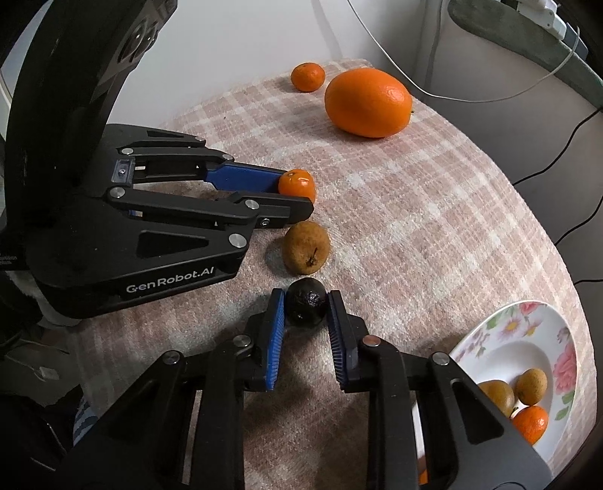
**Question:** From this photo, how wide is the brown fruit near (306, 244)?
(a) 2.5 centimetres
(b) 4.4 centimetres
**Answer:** a

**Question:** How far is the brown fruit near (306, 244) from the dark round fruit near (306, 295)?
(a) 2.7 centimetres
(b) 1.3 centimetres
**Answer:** a

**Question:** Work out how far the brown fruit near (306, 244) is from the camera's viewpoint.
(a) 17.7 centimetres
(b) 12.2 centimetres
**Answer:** b

